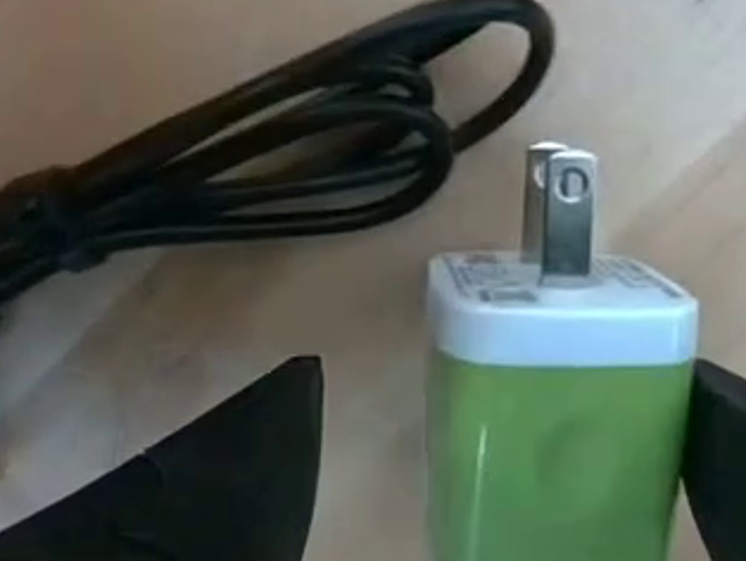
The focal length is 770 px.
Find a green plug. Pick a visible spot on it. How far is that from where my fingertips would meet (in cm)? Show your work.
Where the fingertips would meet: at (501, 392), depth ≈ 11.0 cm
Green plug: at (559, 445), depth ≈ 9.4 cm
Ahead = object depth - fingertip depth = 9.4 - 11.0 = -1.6 cm
Right of the fingertips ≈ 0.6 cm
Down from the fingertips ≈ 0.4 cm
Distance = √(ahead² + right² + down²) = √((-1.6)² + 0.6² + 0.4²) = 1.8 cm
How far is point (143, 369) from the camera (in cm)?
12.1
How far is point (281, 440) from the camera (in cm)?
8.3
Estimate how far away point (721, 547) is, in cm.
9.0
